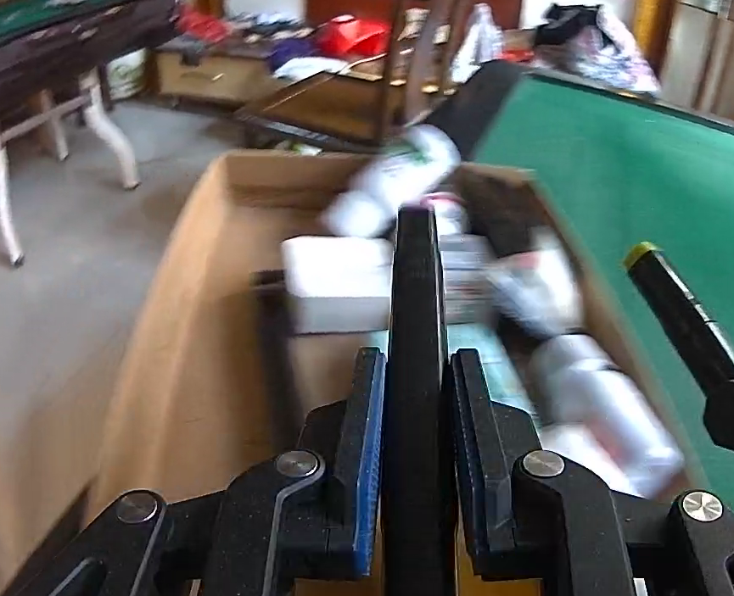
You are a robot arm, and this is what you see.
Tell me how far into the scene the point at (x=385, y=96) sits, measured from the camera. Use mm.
roughly 1005 mm
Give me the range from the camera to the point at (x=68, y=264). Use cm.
roughly 149.7 cm
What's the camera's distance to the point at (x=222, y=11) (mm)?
roughly 2478 mm
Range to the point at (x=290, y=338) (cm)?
roughly 24.4 cm
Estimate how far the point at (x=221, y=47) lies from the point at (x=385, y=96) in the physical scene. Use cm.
roughly 163.2 cm
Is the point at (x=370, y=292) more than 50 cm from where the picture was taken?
nope
